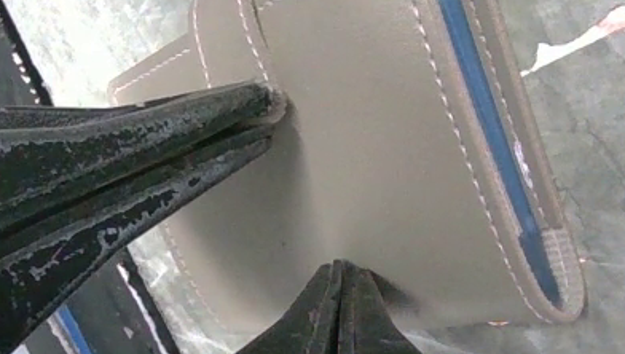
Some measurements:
Query: Not the pixel distance, the real one: how far is pixel x=600, y=23 from pixel x=321, y=298?
Result: ~2.6 inches
Query: depth check: pixel x=298, y=345 beyond pixel x=321, y=298?
Result: No
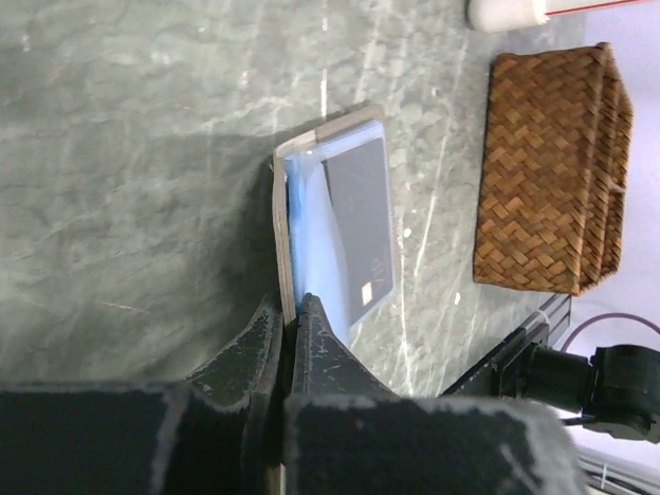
Query: Not the pixel distance, the real one: how far is pixel x=127, y=172 from pixel x=619, y=130?
Result: ~22.5 inches
Query: depth check: pixel x=207, y=165 beyond pixel x=532, y=214?
Result: No
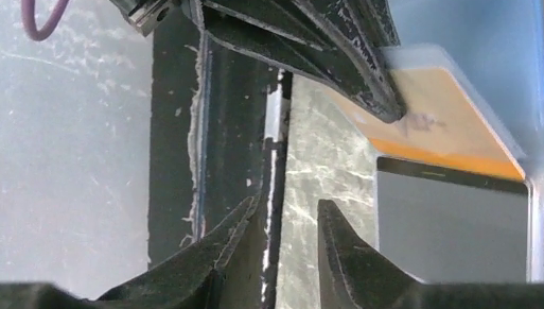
Query: Not the pixel distance, the real one: how far is pixel x=71, y=270 from pixel x=511, y=175?
Result: ~16.4 inches
Query: depth check: pixel x=71, y=270 beyond pixel x=237, y=213?
Result: Yes
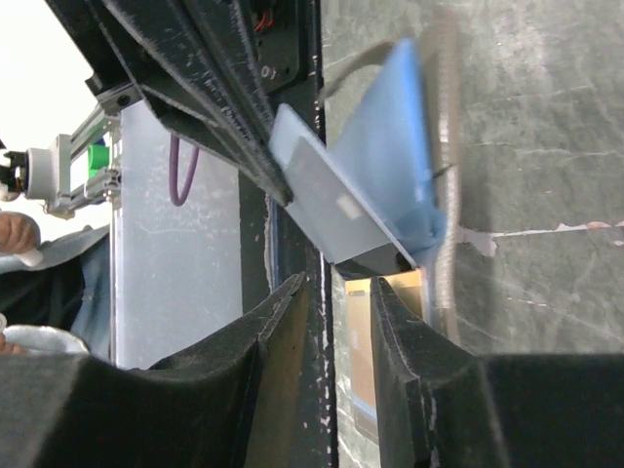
Query: Not the pixel distance, the real one: how far is pixel x=497, y=34 from pixel x=52, y=226?
Result: ~44.0 inches
Query: depth check: pixel x=217, y=356 beyond pixel x=86, y=332?
Result: No
